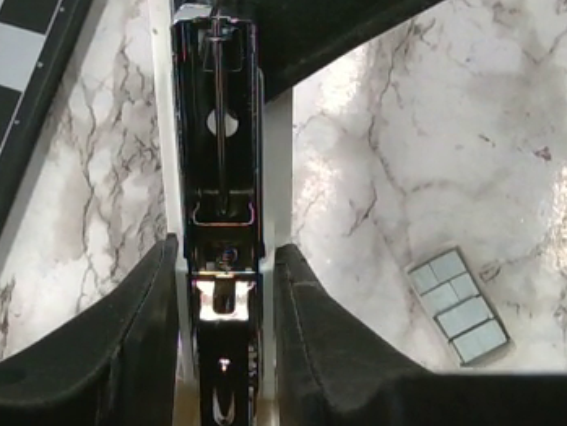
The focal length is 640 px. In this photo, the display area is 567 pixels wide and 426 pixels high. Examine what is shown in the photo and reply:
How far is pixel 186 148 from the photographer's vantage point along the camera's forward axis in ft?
0.42

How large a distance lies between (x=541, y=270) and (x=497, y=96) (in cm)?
9.4

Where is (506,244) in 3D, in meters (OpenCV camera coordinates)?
(0.114, 0.016, 0.332)

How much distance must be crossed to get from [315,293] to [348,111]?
0.830ft

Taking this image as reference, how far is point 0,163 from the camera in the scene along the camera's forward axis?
350 mm

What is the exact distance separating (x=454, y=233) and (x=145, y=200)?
0.17 m

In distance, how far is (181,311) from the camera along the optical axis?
134mm

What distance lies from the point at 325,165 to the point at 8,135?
18.0 centimetres

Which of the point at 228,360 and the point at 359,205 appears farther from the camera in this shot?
the point at 359,205

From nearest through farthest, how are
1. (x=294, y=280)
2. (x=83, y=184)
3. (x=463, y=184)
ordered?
(x=294, y=280) → (x=463, y=184) → (x=83, y=184)

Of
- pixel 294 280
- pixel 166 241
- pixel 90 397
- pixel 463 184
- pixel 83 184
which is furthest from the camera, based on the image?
pixel 83 184

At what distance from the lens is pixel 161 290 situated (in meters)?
0.11

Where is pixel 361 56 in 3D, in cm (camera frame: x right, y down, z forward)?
(4.4, -8.8, 35.6)

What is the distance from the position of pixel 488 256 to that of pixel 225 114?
9.51 inches

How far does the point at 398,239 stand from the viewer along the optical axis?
0.34 m

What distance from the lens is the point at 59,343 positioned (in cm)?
8.8

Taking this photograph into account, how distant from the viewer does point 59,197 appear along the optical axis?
0.36 m

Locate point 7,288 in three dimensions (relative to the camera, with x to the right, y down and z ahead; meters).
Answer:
(-0.159, 0.043, 0.360)

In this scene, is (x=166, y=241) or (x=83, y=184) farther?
(x=83, y=184)

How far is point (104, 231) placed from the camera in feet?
1.18

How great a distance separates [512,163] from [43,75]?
0.26 m

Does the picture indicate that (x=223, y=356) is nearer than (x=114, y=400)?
No

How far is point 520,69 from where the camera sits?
1.129ft
